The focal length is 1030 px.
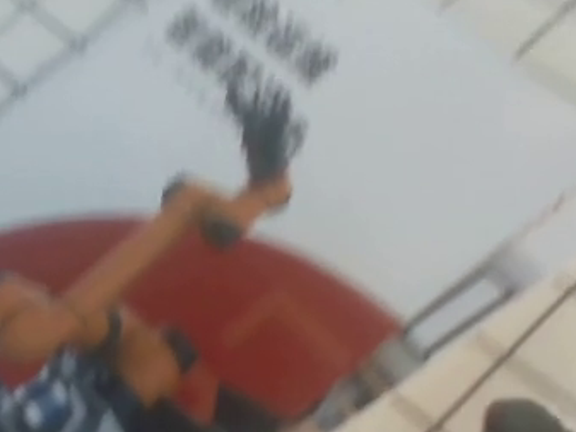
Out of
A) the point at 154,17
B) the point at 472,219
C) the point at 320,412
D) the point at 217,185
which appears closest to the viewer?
the point at 320,412

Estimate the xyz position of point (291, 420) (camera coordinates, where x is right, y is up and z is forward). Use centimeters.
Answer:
(0.1, -7.3, 36.5)

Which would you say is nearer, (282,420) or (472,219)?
(282,420)

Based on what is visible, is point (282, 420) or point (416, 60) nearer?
point (282, 420)

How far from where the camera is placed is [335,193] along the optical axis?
0.428m

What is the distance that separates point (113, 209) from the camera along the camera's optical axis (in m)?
0.442

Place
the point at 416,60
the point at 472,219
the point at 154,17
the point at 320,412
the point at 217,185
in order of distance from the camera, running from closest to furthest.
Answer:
1. the point at 320,412
2. the point at 472,219
3. the point at 217,185
4. the point at 416,60
5. the point at 154,17

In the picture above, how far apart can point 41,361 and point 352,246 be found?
131 millimetres

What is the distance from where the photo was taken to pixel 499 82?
455mm

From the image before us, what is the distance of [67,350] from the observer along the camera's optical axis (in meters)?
0.399

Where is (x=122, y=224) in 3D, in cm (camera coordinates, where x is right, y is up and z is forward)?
(-7.0, -0.3, 43.6)

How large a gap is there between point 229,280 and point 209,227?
0.098 ft

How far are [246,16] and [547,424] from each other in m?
0.419

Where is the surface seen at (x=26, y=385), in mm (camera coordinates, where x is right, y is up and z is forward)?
(-102, -66, 393)

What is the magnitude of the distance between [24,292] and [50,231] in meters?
0.032

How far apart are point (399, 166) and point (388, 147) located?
0.038 ft

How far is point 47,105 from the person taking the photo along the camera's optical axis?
492 mm

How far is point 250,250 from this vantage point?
0.417 meters

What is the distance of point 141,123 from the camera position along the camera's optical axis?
0.473 metres

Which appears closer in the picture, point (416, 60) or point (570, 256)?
point (570, 256)

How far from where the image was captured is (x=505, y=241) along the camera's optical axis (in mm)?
396

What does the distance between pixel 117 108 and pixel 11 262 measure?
3.70 inches

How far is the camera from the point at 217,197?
0.437 m
